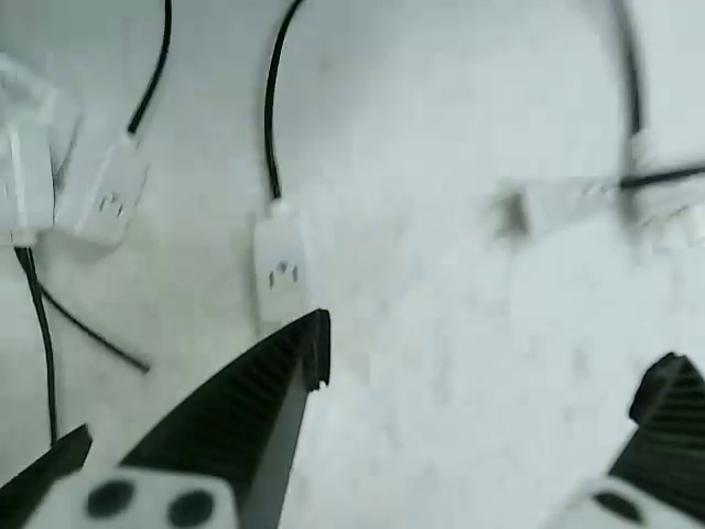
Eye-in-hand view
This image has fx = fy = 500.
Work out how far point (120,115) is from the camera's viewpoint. 299 millimetres.
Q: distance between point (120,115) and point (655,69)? 286 millimetres.
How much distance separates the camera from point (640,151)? 232 millimetres.
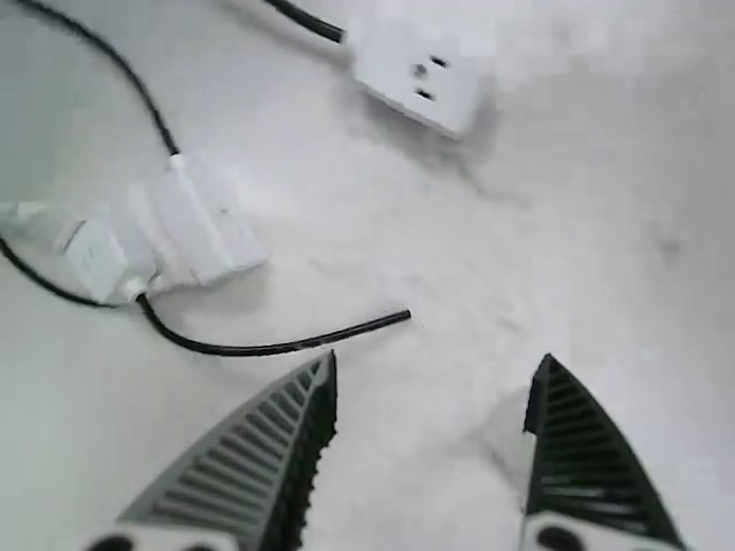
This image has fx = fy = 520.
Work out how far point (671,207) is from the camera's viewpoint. 195 millimetres.
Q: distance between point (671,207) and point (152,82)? 208 millimetres.
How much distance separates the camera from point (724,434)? 212 millimetres.
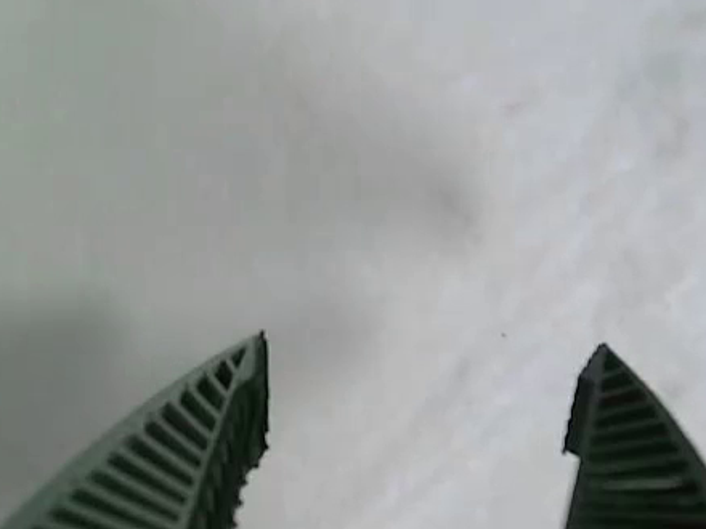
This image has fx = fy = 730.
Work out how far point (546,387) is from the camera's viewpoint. 156 millimetres.
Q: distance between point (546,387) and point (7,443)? 112 millimetres.
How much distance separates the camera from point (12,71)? 140 millimetres.
